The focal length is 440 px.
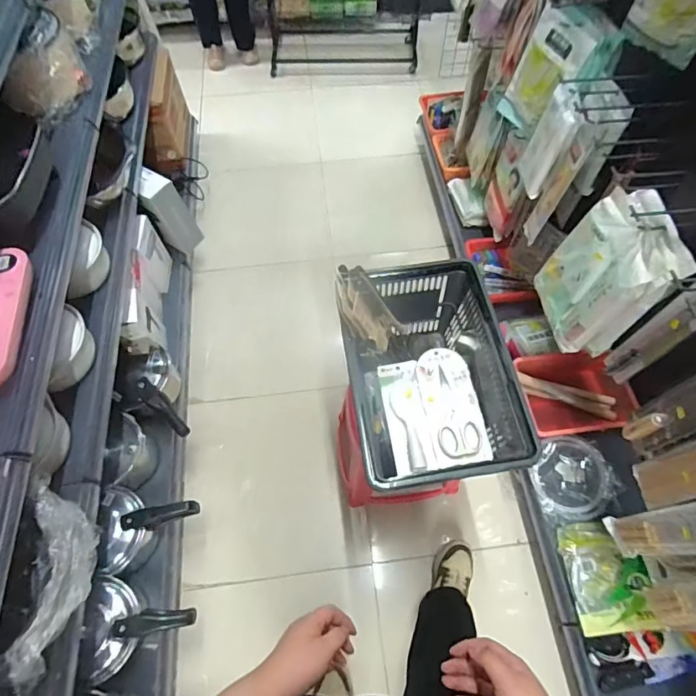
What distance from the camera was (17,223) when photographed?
0.877m

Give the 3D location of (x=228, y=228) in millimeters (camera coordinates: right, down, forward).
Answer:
(-667, -666, 2480)

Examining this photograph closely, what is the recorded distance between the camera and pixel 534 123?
46.77 inches

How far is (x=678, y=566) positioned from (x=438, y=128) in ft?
5.432

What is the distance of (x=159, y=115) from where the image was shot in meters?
1.636

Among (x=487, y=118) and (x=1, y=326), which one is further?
(x=487, y=118)

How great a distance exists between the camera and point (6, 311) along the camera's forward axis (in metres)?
0.795

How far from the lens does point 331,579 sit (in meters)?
1.300

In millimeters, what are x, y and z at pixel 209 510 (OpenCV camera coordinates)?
(-467, 551, 1485)

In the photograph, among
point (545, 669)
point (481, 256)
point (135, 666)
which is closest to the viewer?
point (135, 666)

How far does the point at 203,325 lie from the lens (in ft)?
5.927

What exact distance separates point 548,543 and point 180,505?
1005 mm

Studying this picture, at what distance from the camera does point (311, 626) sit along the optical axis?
0.518 meters

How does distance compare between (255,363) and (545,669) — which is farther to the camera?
(255,363)

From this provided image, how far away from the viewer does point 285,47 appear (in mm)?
2363

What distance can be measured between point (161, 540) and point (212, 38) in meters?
2.379

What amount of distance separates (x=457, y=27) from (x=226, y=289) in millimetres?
1357

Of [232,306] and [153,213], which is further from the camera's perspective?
[232,306]

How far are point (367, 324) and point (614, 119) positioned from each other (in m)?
0.748

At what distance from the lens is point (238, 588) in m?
1.289

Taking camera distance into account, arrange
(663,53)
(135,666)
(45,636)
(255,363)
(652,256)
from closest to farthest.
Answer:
1. (45,636)
2. (652,256)
3. (663,53)
4. (135,666)
5. (255,363)

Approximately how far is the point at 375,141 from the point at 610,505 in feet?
7.318

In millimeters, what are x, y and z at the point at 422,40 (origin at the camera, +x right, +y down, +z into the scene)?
(372, -1532, 2219)
